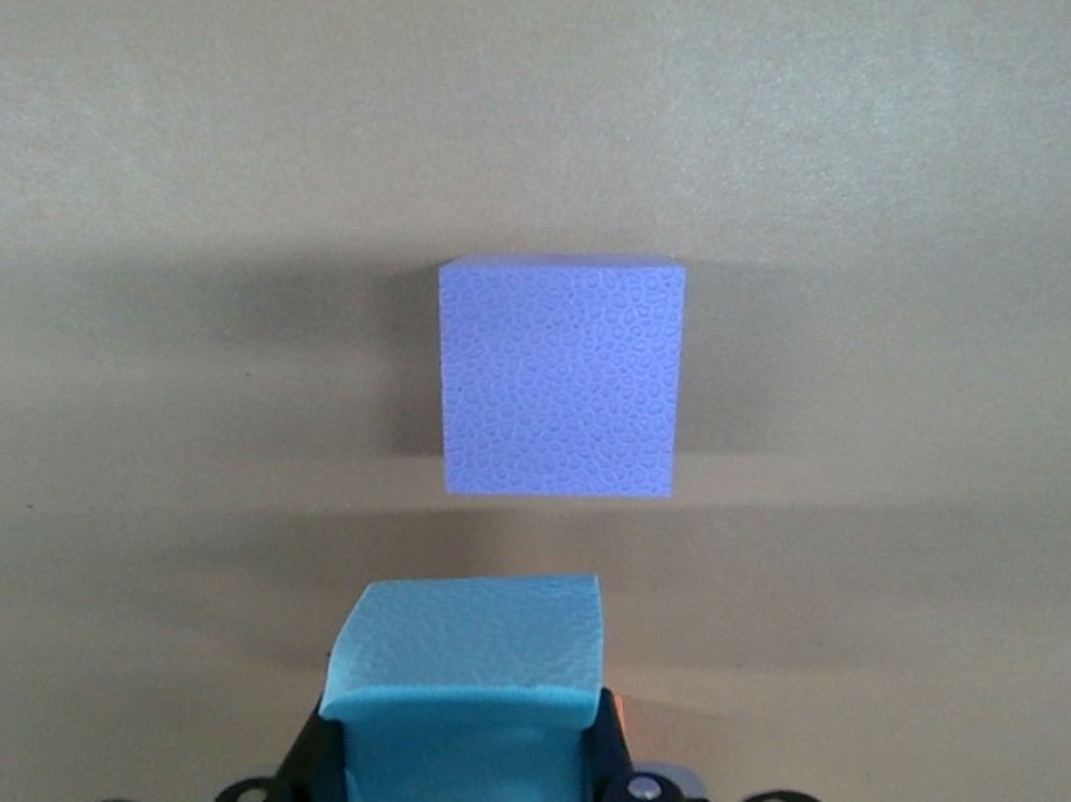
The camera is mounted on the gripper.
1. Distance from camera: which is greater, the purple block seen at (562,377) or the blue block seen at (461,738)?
The purple block
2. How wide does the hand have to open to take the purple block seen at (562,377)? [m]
Around 0.059 m
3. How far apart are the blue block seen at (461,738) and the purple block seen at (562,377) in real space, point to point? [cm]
Around 8.8 cm
